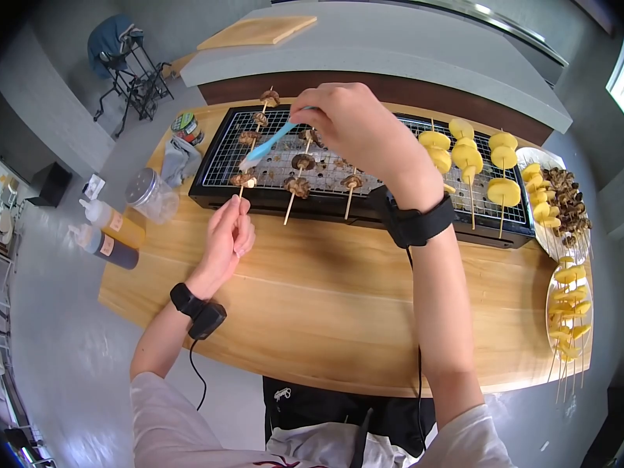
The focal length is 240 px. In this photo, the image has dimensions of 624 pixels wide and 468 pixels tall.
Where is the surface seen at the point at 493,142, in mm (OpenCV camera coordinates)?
(322, -170, 316)

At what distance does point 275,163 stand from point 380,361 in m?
0.388

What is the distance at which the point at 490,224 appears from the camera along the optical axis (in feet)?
0.954

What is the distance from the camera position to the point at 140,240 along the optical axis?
1.427 ft

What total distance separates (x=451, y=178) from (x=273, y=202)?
0.327 meters

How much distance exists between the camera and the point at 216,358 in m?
0.328

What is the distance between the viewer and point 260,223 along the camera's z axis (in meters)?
0.409

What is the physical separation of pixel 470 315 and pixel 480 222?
152 mm

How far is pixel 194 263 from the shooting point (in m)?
0.398

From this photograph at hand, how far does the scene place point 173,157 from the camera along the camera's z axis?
0.494 meters

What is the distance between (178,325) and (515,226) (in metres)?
0.550

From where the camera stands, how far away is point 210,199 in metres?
0.417

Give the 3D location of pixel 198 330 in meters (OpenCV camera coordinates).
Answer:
(-0.177, 0.146, 0.319)

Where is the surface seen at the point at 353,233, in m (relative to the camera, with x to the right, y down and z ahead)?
(0.067, -0.001, 0.380)

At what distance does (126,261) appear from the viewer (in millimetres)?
423

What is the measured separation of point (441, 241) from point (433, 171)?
0.206ft

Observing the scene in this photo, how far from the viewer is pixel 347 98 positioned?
174 mm
